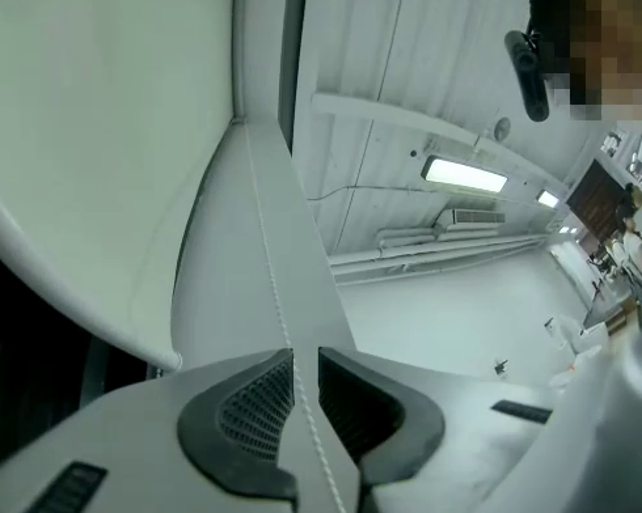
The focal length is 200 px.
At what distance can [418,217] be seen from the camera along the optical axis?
221.2cm

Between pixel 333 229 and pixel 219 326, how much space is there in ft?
6.206

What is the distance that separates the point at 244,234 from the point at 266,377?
29.2 centimetres

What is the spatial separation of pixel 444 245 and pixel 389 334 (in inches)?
48.48

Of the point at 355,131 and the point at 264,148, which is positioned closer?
the point at 264,148

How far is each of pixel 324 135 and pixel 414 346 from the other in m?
2.193

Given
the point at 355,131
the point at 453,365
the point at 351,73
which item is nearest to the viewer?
the point at 351,73

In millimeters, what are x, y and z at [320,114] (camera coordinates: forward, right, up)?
(1137, 2, 940)

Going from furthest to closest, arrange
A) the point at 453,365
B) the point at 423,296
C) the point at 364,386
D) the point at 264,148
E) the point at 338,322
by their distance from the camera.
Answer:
the point at 423,296 → the point at 453,365 → the point at 264,148 → the point at 338,322 → the point at 364,386

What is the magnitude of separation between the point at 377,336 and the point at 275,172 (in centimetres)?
199.5

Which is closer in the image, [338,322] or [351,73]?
[338,322]

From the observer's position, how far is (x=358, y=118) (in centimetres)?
121.8

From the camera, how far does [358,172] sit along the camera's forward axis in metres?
1.576

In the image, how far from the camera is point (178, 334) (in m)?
0.207

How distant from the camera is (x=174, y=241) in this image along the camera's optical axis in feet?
0.795

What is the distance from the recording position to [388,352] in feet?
6.215

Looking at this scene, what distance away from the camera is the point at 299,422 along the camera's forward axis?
17.1 cm

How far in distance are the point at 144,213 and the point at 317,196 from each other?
1592 mm

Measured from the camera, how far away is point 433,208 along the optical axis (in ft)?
7.039

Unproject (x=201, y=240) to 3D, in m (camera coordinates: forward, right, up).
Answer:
(0.308, -0.207, 0.028)

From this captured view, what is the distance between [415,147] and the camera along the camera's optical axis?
1.486 metres

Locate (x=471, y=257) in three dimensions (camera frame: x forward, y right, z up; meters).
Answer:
(2.715, 2.361, -0.018)

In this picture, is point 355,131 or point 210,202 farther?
point 355,131
